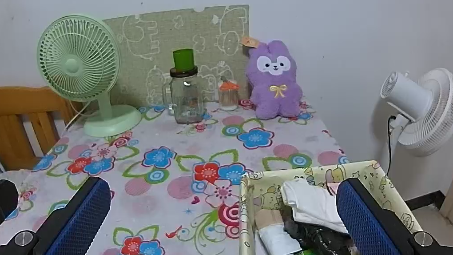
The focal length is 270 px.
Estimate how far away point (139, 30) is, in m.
0.759
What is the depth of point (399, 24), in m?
0.753
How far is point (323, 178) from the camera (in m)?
0.343
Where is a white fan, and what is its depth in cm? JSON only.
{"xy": [430, 105], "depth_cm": 63.9}
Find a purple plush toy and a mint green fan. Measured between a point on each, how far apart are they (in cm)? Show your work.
Purple plush toy: pixel (270, 67), depth ≈ 70.9 cm
Mint green fan: pixel (77, 51), depth ≈ 54.2 cm
Difference in the image plane ≈ 44.8 cm
Depth difference = 70.9 - 54.2 = 16.7 cm
Straight-line distance = √(difference in the image plane² + depth difference²) = √(44.8² + 16.7²) = 47.8 cm
